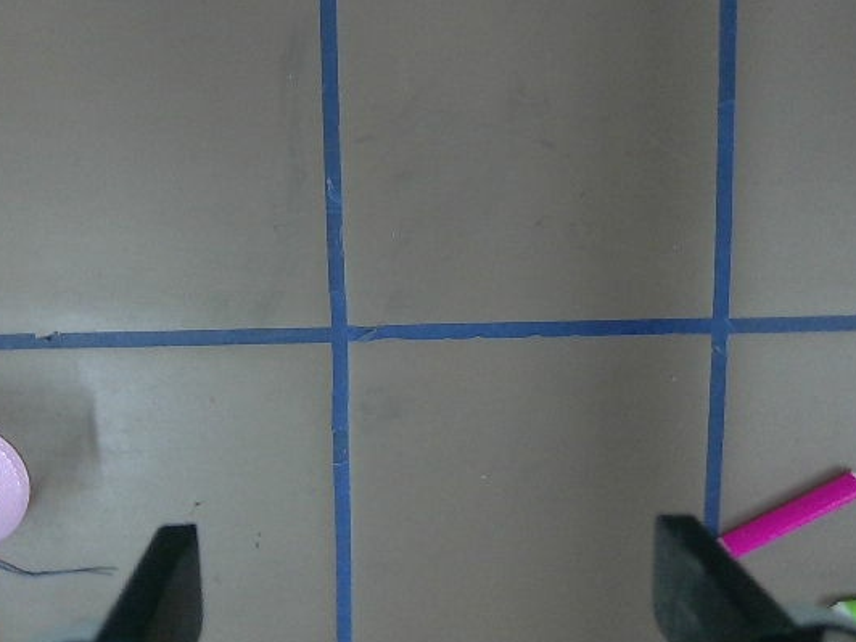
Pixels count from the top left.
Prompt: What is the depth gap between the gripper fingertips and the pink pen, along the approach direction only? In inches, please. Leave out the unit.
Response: 11.9

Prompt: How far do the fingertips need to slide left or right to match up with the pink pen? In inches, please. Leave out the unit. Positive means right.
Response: +11.6

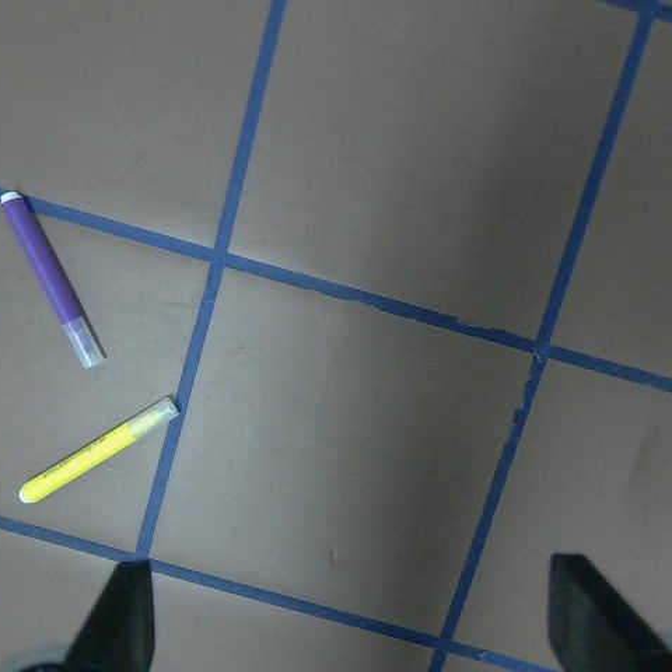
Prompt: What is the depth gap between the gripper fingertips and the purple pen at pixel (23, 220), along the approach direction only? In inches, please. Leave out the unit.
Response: 11.9

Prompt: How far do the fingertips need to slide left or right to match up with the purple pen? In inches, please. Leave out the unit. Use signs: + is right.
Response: -8.0

